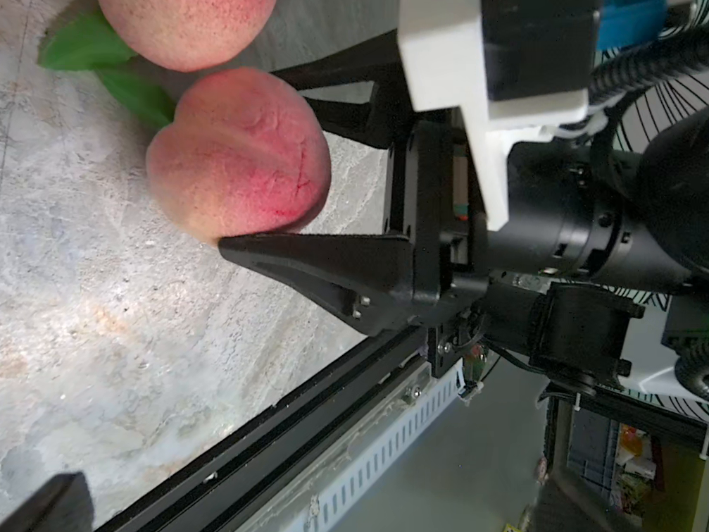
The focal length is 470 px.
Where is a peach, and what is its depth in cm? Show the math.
Pixel: (241, 164)
Edges: (147, 169), (325, 138)
Size in pixels = √((325 - 147)² + (169 - 138)²) = 181 px
True size ≈ 7.5 cm
Depth = focal length × true size / size in pixels = 470 × 7.5 / 181 = 19.5 cm
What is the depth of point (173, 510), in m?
0.270
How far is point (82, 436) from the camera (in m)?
0.225
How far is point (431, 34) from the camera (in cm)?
12.2
